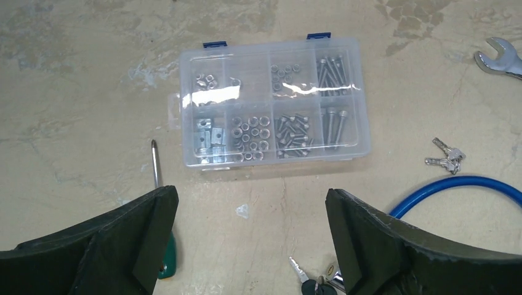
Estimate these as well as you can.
Is a right pan the correct fix for the key at (453,153) being off-centre?
Yes
If the wrench at (505,66) were slid sideways to the farther side edge of the photo, which edge would it reach, right or left?
Left
Relative to the wrench at (505,66), is the camera's pointing error a rightward one?
No
